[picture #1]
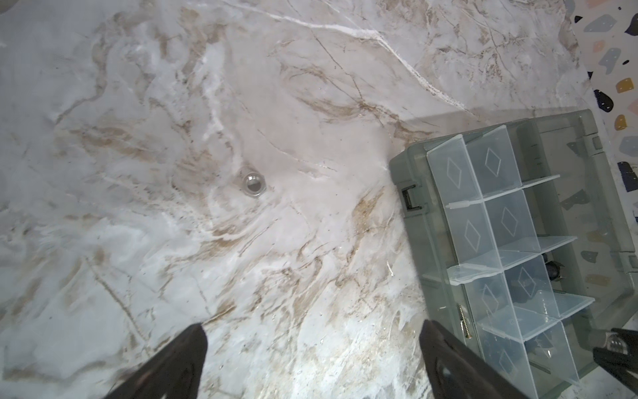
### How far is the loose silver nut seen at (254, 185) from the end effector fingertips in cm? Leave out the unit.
18.0

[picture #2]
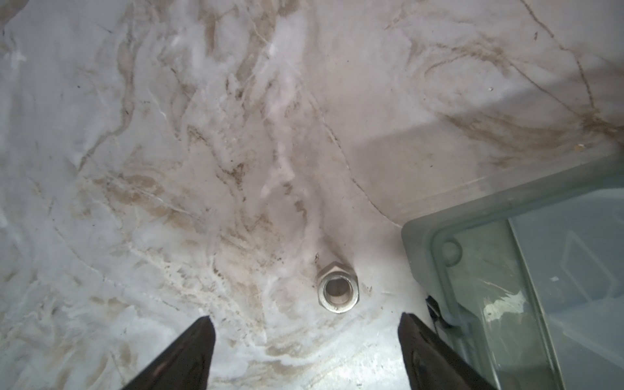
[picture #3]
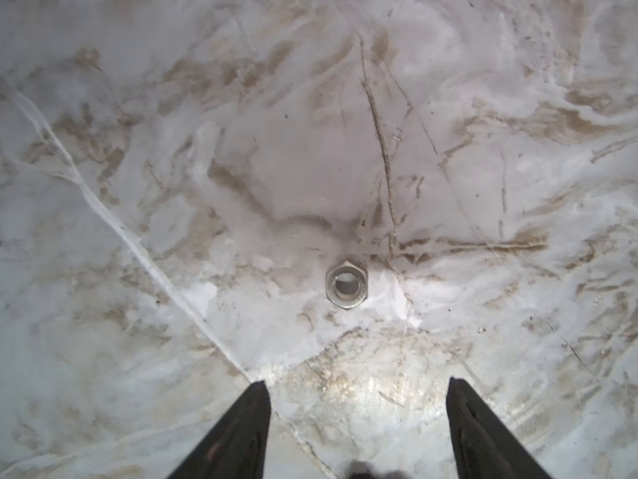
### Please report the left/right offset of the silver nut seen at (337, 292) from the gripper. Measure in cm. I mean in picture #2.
right 1.9

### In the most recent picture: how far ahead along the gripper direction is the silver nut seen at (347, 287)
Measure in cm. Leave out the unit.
6.7

